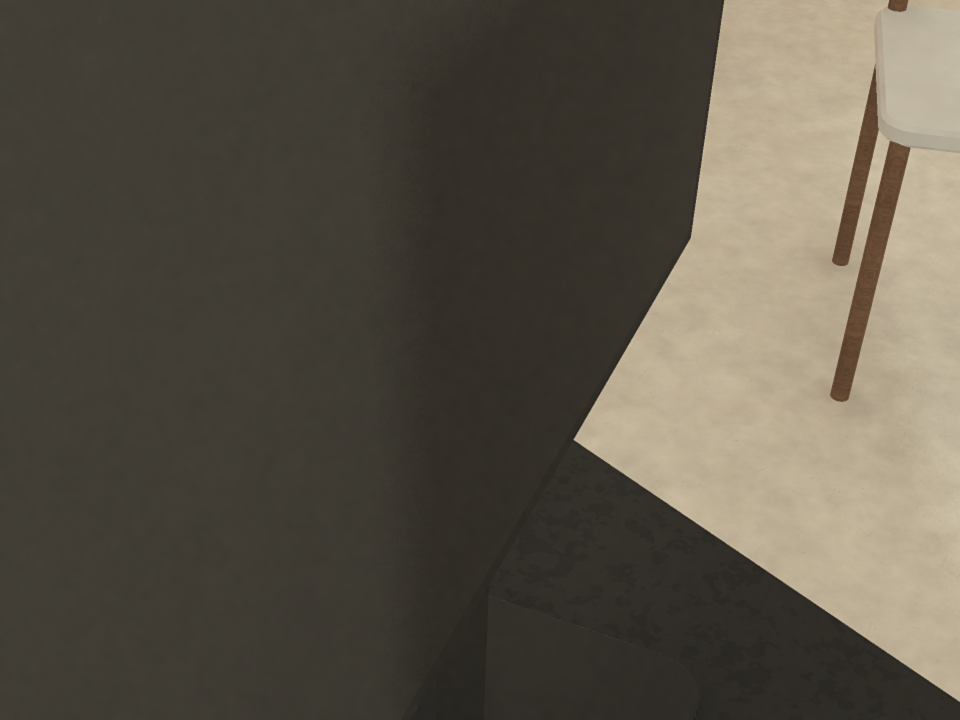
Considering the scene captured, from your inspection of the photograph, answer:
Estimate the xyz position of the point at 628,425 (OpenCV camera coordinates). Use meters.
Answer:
(0.217, 0.096, 1.936)

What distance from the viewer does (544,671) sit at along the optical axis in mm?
668

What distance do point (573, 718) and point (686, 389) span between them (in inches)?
54.83

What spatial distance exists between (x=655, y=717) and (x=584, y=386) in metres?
0.17

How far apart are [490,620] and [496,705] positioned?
0.179ft

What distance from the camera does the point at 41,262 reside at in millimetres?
217

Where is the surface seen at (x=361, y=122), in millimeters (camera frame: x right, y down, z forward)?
(-28, -56, 315)

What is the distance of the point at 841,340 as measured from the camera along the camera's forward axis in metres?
2.11

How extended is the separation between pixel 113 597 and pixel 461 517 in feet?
0.72

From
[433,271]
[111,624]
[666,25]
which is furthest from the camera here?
[666,25]

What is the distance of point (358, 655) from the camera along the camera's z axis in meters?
0.41

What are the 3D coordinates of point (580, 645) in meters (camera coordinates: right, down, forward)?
(0.052, 0.147, 0.682)

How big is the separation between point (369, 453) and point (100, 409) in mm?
138

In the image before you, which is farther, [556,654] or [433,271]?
[556,654]

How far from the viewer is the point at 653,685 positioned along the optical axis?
66.2cm

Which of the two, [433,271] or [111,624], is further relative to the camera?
[433,271]

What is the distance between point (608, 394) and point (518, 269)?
60.75 inches

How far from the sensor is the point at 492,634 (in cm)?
68.6

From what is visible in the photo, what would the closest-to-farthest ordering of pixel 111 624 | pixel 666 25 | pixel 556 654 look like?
pixel 111 624 → pixel 666 25 → pixel 556 654

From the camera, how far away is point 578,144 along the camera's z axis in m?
0.49

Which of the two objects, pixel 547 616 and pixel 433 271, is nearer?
pixel 433 271

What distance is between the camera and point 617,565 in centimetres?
74.1

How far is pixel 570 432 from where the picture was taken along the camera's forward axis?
602mm
